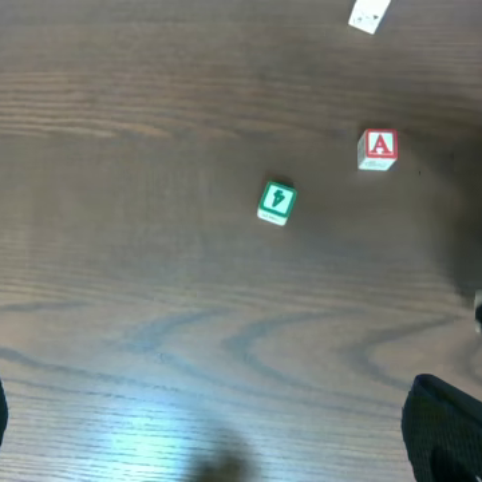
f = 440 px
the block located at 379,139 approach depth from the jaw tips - 34.5cm
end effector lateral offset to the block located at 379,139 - right: 17.2cm
